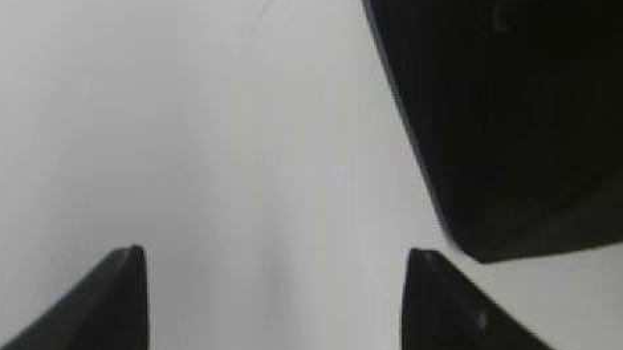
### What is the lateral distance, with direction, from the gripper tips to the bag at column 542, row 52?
3.2 inches to the right

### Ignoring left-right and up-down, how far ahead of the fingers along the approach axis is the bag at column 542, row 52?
roughly 3.6 inches

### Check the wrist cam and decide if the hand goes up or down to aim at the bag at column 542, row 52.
up

